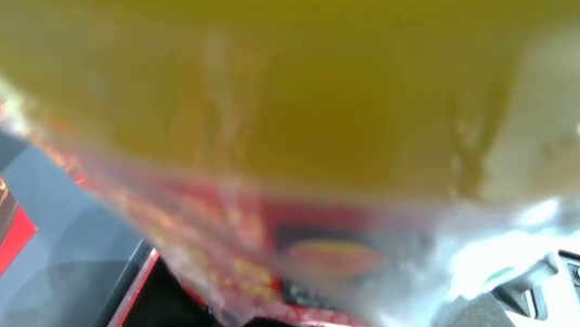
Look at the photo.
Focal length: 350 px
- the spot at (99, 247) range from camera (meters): 0.237
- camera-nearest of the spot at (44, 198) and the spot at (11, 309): spot at (11, 309)
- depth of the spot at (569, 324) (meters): 0.380
